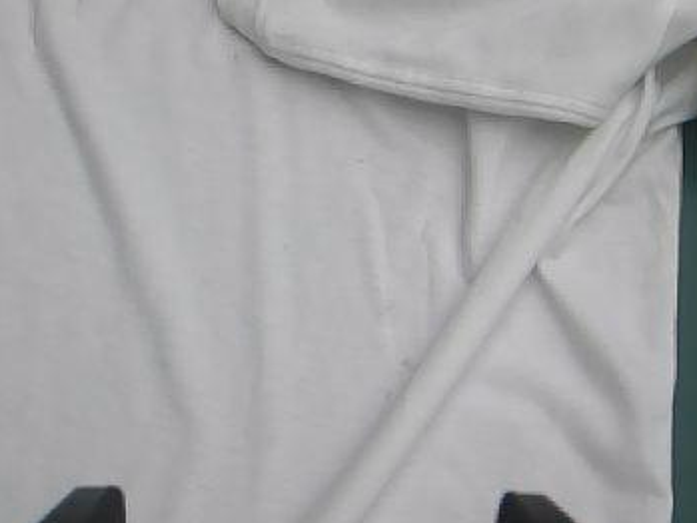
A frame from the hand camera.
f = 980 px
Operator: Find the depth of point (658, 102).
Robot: 42.7 cm
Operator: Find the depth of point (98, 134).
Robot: 44.1 cm
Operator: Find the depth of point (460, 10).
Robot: 45.7 cm
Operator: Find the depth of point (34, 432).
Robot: 38.2 cm
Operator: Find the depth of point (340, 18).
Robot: 45.9 cm
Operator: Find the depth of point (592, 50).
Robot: 43.4 cm
